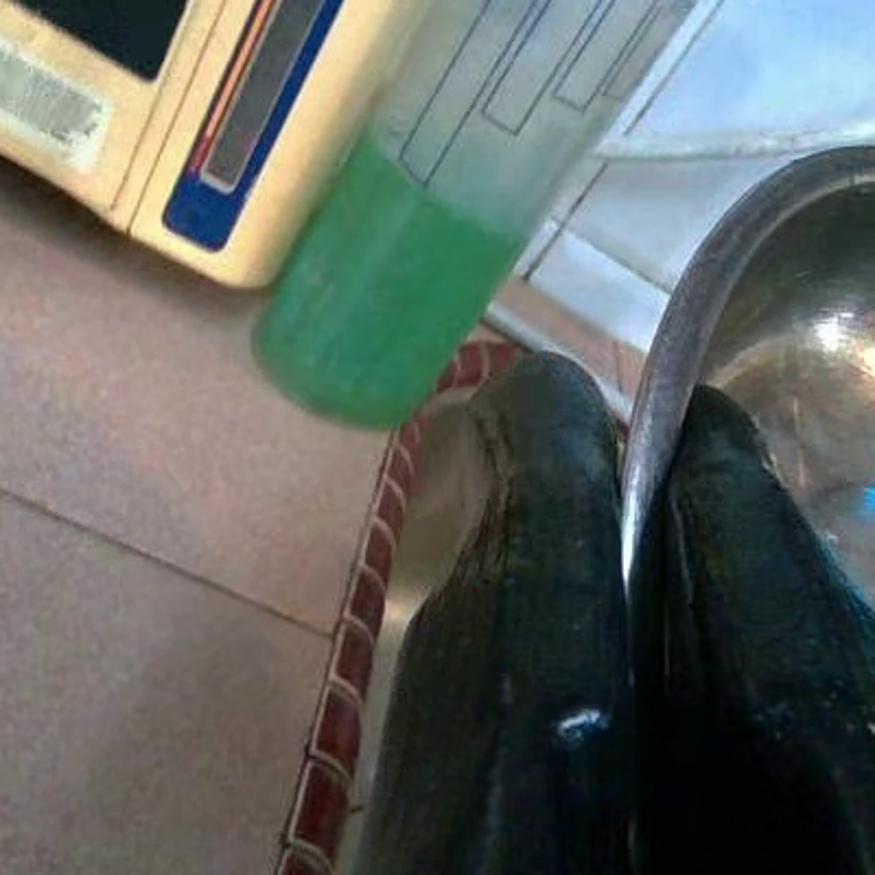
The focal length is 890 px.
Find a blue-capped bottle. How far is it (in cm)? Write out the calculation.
Position in the image: (438, 182)
Opposite edges: (383, 92), (559, 194)
Size in pixels = √((559 - 383)² + (194 - 92)²) = 203 px
Real size ≈ 5.5 cm
Depth = focal length × real size / size in pixels = 890 × 5.5 / 203 = 24.1 cm
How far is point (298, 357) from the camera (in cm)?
26.7
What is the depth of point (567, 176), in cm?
25.1
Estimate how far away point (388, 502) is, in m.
0.267
